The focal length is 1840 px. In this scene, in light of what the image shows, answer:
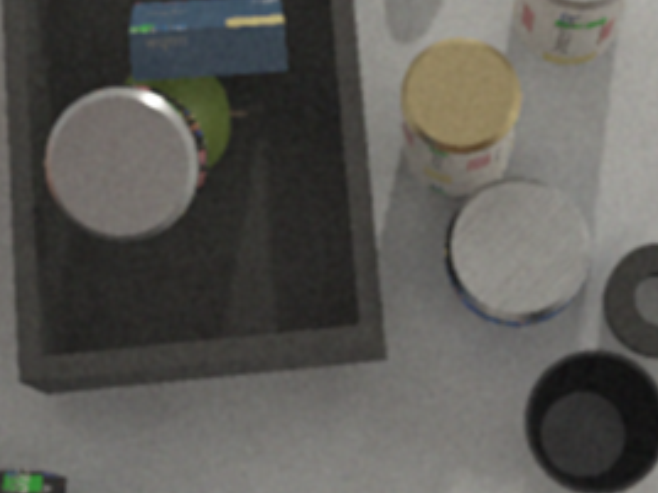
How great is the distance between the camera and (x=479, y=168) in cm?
102.9

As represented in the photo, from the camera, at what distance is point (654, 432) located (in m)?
1.000

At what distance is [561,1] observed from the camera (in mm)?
997

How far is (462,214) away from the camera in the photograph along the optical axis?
1066 millimetres

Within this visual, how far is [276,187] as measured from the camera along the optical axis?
1107 mm

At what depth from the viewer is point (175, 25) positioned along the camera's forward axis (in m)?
1.032

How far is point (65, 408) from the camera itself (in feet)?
3.591

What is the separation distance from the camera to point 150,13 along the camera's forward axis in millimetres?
1064

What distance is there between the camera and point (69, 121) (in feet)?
3.338
